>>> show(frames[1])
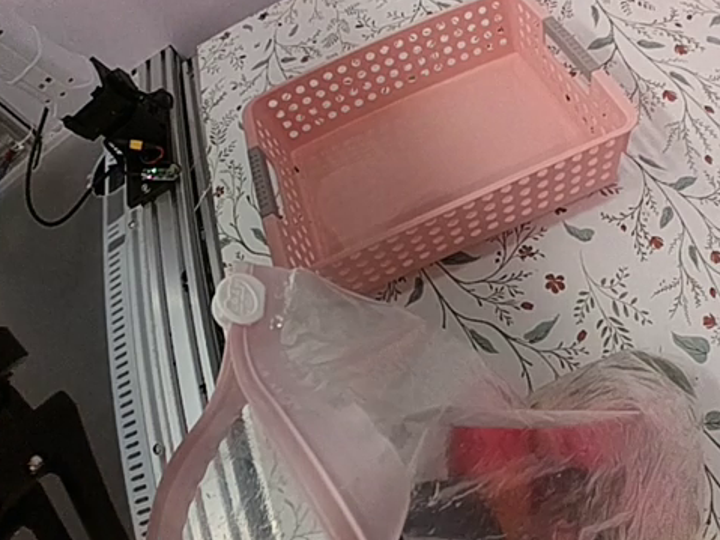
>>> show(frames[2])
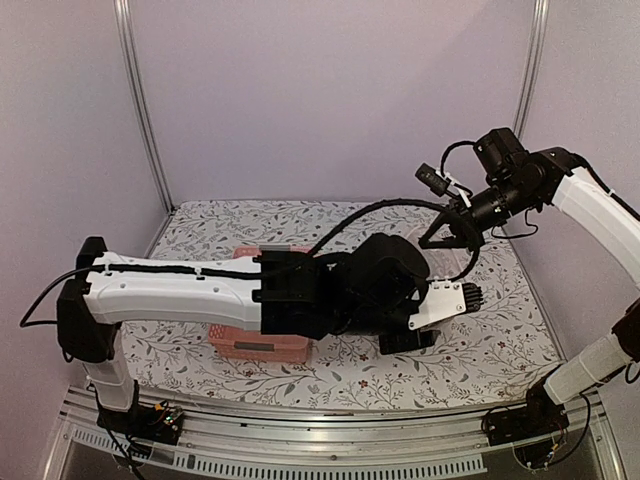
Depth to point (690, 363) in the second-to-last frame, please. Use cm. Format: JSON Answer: {"result_cm": 32.1}
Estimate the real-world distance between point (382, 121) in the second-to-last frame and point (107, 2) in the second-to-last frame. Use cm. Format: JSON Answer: {"result_cm": 49.6}
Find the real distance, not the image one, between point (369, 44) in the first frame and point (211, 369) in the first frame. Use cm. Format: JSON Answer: {"result_cm": 33.6}
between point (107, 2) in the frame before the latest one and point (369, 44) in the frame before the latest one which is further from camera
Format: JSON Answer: {"result": "point (107, 2) in the frame before the latest one"}
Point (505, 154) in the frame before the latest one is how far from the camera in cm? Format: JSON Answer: {"result_cm": 44.3}
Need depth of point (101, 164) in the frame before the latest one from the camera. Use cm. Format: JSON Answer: {"result_cm": 65.9}
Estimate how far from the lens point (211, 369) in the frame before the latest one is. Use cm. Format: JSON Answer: {"result_cm": 45.4}
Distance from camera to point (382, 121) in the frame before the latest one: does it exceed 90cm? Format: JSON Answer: {"result": false}
